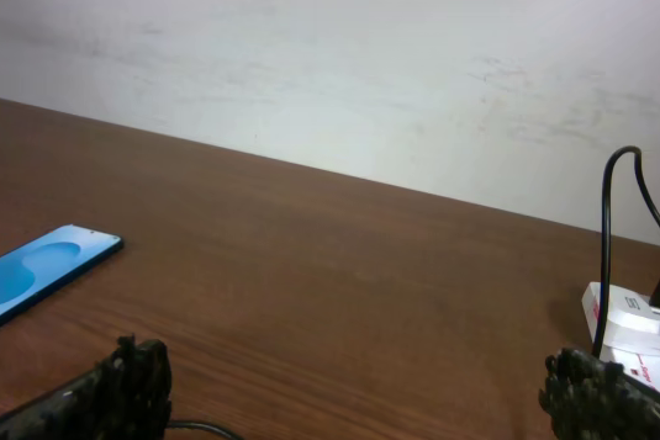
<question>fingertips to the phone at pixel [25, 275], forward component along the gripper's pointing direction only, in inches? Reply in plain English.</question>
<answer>Along the gripper's pointing direction, the phone at pixel [25, 275] lies ahead of the fingertips by 8.7 in.</answer>
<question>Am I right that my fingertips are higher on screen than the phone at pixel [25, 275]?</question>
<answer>No.</answer>
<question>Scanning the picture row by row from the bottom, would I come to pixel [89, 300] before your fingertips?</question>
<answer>No.</answer>
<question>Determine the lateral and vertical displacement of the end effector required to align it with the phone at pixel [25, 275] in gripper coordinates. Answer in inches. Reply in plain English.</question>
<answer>The alignment correction needed for the phone at pixel [25, 275] in gripper coordinates is 11.8 in left and 4.7 in down.</answer>
